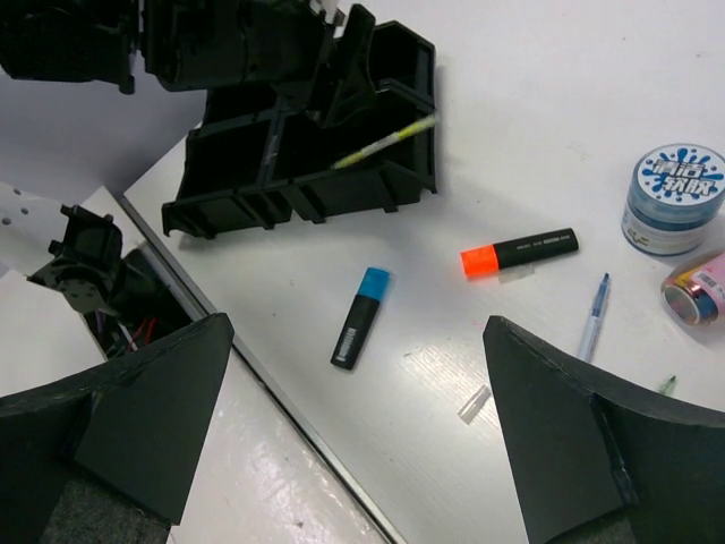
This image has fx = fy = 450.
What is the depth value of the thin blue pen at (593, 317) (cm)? 36.5 centimetres
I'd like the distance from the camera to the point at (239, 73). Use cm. 30.1 centimetres
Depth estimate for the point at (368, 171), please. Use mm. 440 millimetres
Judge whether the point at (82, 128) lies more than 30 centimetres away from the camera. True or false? true
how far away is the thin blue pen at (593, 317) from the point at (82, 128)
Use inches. 29.0 inches
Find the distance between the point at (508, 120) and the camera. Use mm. 509 millimetres
